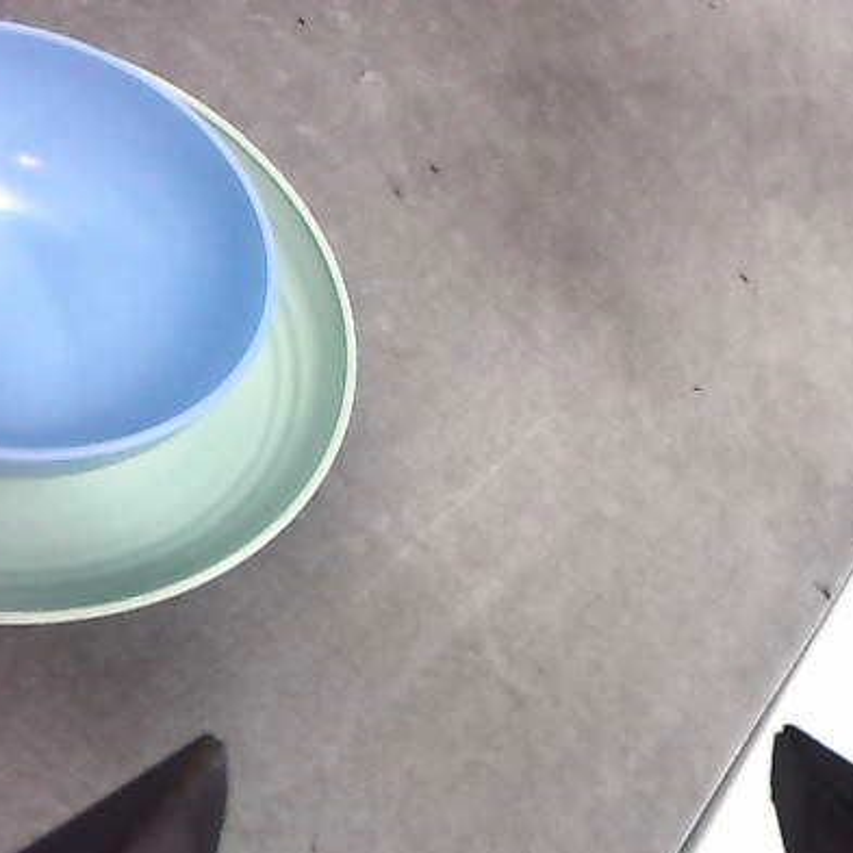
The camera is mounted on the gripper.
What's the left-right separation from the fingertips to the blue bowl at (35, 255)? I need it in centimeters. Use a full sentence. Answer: Measured left/right from the fingertips, the blue bowl at (35, 255) sits 14.6 centimeters to the left.
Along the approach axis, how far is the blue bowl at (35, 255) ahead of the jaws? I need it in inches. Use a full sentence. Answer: For the fingertips to be even with the blue bowl at (35, 255), the arm must advance 8.3 inches.
